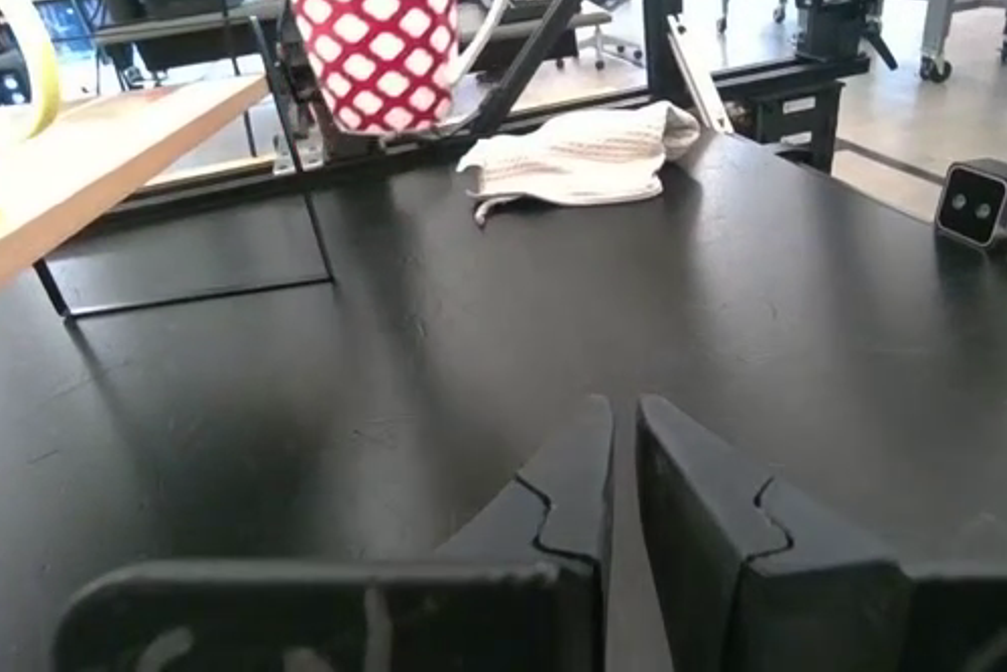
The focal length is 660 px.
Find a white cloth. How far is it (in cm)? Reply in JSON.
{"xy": [588, 160], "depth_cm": 56.2}
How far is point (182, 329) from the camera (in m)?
0.451
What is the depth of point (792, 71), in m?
0.817
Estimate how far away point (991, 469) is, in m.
0.265
